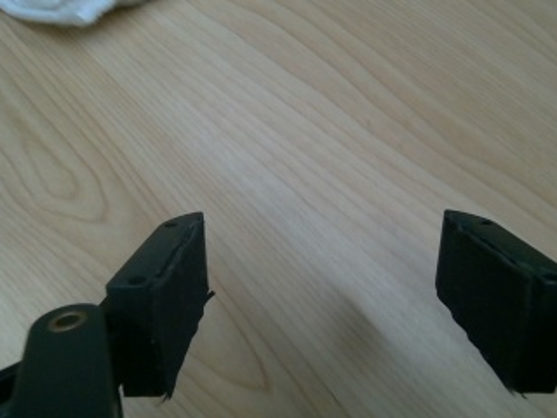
pixel (455, 169) camera depth: 157 millimeters
camera-to-pixel (347, 349) distance: 121 millimeters
deeper object, pixel (60, 51) vs pixel (533, 286): pixel (60, 51)
